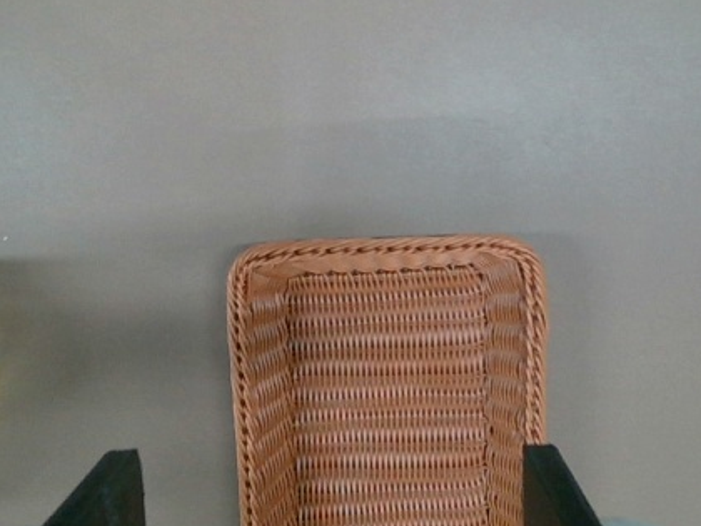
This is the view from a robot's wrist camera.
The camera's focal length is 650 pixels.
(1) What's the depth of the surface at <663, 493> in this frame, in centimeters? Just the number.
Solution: 56.7
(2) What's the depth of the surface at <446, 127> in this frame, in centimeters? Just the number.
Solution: 53.0
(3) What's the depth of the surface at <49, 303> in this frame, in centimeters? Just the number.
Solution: 58.0
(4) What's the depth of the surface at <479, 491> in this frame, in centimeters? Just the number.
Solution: 57.5
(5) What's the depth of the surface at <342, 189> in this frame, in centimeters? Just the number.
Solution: 54.5
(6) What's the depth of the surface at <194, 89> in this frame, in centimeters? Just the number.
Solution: 54.0
